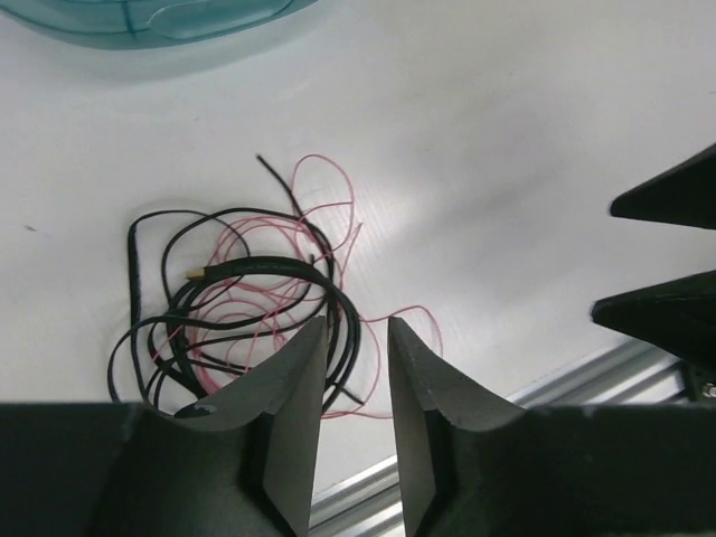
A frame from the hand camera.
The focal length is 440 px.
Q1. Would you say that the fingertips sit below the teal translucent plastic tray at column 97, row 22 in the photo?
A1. Yes.

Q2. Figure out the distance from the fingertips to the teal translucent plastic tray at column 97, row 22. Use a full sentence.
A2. The teal translucent plastic tray is located 21.3 cm from the end effector's fingertips.

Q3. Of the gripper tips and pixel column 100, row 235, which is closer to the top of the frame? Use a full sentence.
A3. Pixel column 100, row 235 is closer to the top edge than the gripper tips.

